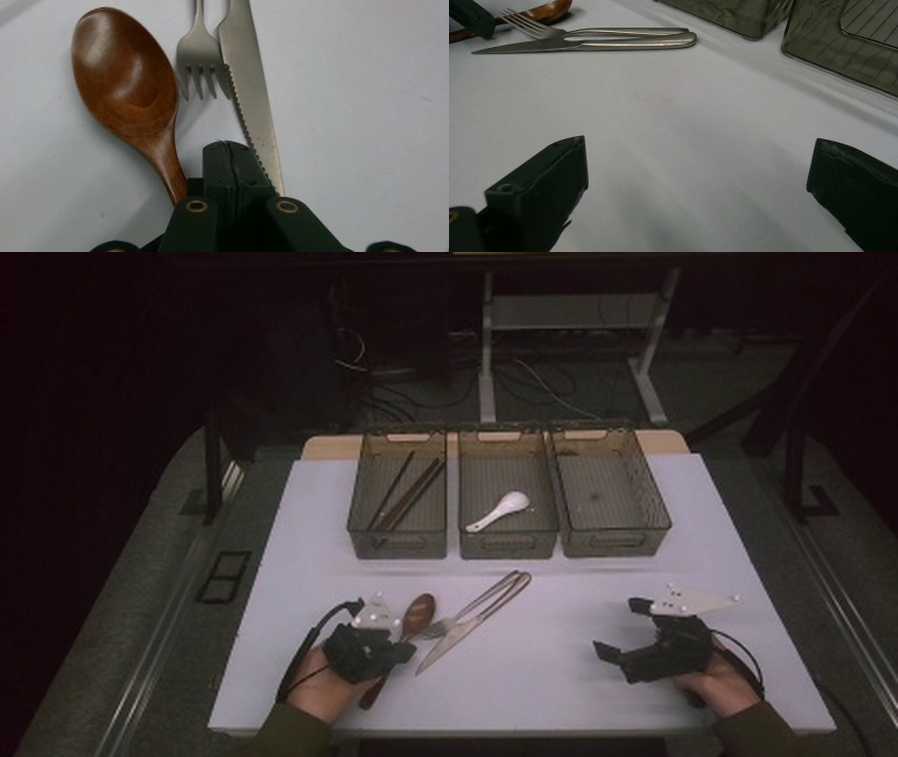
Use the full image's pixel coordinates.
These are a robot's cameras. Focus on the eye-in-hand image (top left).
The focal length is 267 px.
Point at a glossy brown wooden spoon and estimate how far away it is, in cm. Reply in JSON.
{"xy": [126, 86], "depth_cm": 11.0}
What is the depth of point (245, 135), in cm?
12.8
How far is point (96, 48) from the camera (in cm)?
9.8
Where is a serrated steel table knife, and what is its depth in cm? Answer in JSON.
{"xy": [252, 92], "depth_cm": 13.5}
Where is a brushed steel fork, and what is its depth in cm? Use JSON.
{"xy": [200, 55], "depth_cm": 13.9}
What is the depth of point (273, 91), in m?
0.139
